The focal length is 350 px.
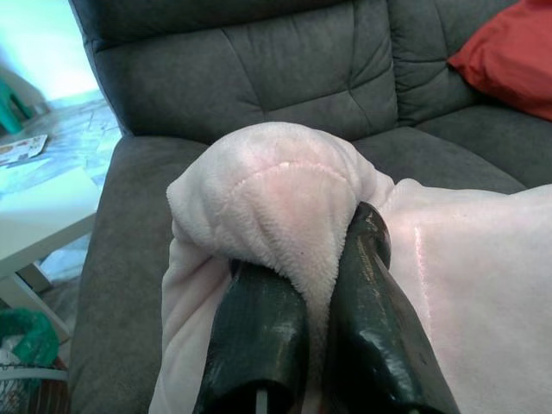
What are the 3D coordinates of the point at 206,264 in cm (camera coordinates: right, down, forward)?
(-2.3, 2.0, 11.2)

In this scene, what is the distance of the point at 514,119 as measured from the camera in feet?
2.714

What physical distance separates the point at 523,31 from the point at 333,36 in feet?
1.573

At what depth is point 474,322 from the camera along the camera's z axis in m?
0.091

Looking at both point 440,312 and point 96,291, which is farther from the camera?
point 96,291

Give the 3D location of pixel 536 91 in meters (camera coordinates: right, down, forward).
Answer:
(0.586, -0.251, 0.792)

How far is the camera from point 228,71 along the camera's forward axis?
29.76 inches

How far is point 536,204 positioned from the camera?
11.5 cm

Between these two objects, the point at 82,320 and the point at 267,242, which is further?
the point at 82,320

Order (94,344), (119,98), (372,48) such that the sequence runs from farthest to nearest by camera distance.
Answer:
(372,48)
(119,98)
(94,344)

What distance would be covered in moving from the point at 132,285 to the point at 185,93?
0.473m

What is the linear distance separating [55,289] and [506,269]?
145.0cm

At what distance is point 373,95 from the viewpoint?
34.76 inches

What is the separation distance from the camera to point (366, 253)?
0.208 feet

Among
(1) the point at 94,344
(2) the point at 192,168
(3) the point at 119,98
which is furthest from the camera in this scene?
(3) the point at 119,98

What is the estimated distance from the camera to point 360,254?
0.206 ft

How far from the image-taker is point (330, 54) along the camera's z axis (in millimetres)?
825

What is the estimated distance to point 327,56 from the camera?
2.695 feet

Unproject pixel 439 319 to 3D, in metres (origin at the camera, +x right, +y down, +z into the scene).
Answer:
(0.043, 0.031, 0.092)

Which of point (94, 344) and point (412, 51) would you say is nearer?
point (94, 344)

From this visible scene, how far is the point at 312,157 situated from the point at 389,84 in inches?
36.31

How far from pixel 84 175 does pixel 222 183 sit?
3.974 ft

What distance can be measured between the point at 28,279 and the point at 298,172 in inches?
56.28
